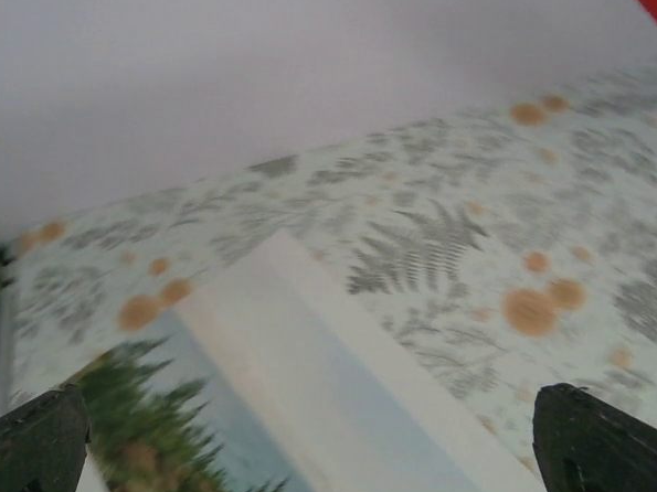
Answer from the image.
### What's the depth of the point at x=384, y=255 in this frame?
About 0.481 m.

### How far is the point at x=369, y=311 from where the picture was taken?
About 0.446 m.

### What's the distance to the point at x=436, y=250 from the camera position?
About 0.481 m.

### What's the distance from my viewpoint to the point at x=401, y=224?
About 0.501 m.

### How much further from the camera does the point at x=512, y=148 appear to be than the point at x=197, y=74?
About 0.118 m.

